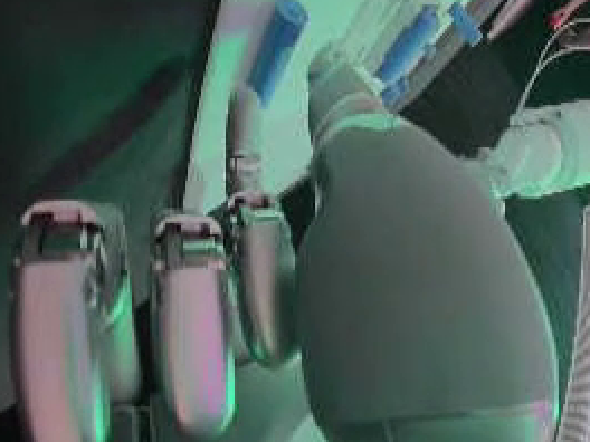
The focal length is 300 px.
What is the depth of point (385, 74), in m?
0.241
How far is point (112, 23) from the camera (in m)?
0.083
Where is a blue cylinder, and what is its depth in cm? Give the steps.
Position in the image: (410, 45)
Opposite edges: (382, 81), (434, 11)
Apparent span = √((434 − 382)² + (81 − 11)²) = 87 px
Actual span ≈ 6.3 cm
Distance = focal length × actual span / apparent span = 300 × 6.3 / 87 = 21.7 cm
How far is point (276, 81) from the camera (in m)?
0.144
